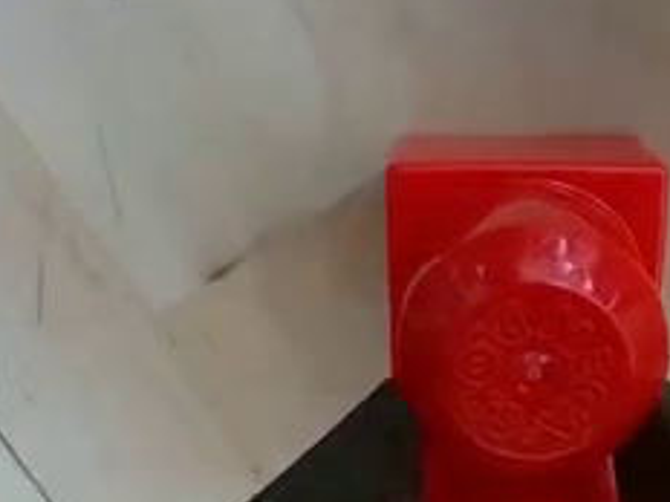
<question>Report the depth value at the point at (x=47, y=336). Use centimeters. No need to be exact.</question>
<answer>It's 14 centimeters away.</answer>
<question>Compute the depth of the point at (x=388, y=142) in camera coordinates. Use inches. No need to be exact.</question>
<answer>The camera is 5 inches from the point at (x=388, y=142).</answer>
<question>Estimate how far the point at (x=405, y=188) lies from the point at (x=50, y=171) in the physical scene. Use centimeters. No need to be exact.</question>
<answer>roughly 6 centimeters</answer>
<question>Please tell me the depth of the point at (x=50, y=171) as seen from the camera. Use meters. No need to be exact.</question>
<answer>Looks like 0.14 meters.</answer>
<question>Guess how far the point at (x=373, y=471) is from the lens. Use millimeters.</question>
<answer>Approximately 79 millimeters.</answer>
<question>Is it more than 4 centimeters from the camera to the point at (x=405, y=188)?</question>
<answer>Yes.</answer>
